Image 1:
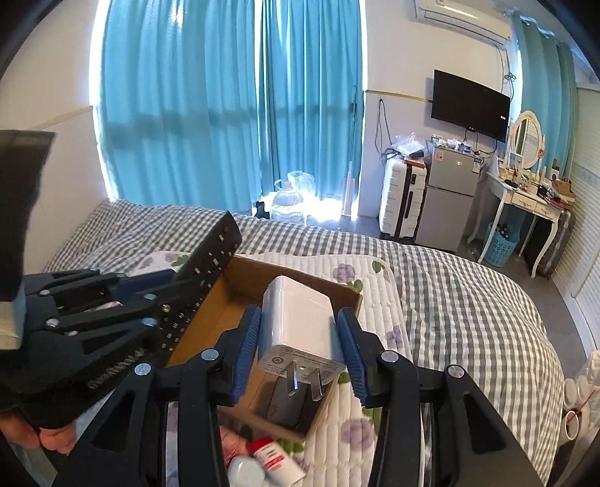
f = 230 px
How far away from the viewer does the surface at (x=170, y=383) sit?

6.0 cm

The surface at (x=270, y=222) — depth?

57.0 cm

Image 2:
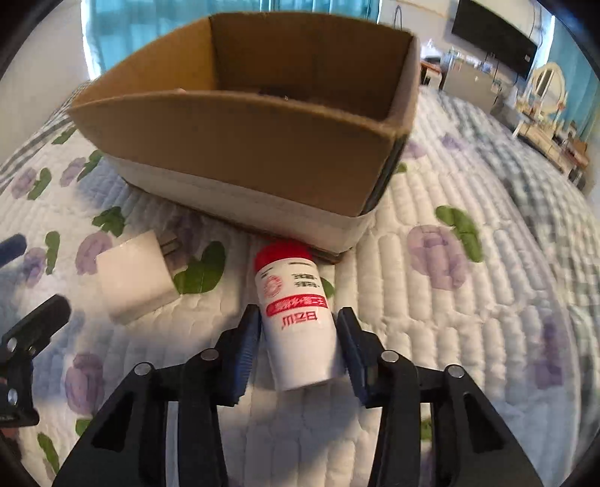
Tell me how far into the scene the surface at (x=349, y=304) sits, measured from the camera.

12.8 cm

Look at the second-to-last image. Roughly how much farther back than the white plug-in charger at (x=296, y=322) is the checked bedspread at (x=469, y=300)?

22.4 cm

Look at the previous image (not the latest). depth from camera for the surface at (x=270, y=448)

20.1 cm

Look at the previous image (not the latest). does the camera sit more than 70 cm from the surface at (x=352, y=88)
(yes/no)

Yes

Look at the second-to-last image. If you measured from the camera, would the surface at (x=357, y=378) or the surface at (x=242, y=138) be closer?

The surface at (x=357, y=378)

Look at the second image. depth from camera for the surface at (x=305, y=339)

9.5 cm

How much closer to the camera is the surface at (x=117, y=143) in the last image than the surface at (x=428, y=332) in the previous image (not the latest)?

21.7 cm

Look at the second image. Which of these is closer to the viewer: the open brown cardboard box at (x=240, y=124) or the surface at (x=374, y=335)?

The open brown cardboard box at (x=240, y=124)

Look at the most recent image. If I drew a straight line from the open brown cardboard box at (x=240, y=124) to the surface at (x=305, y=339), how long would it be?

8.6 cm

